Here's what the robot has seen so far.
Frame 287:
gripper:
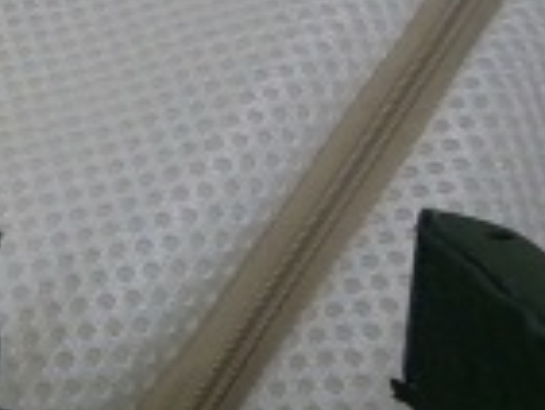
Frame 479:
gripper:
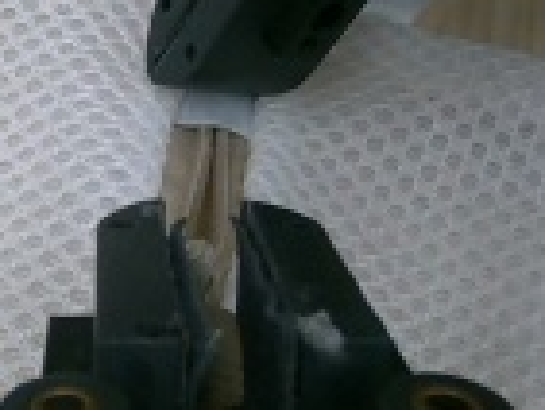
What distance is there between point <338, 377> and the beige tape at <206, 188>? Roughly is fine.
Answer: Around 6 cm.
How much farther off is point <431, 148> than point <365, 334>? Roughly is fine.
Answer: My estimate is 7 cm.
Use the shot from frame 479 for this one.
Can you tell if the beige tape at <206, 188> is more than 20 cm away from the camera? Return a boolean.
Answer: false
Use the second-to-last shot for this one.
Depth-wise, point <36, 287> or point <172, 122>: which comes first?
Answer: Point <36, 287> is closer.
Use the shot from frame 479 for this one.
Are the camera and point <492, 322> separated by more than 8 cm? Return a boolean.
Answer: true
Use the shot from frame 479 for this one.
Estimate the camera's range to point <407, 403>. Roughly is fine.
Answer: 7 cm or so.
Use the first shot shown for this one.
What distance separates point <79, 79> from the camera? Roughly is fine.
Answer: I'd say 16 cm.
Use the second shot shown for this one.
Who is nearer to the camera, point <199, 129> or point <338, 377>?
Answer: It looks like point <338, 377> is nearer.
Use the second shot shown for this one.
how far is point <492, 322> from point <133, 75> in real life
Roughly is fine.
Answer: My estimate is 7 cm.
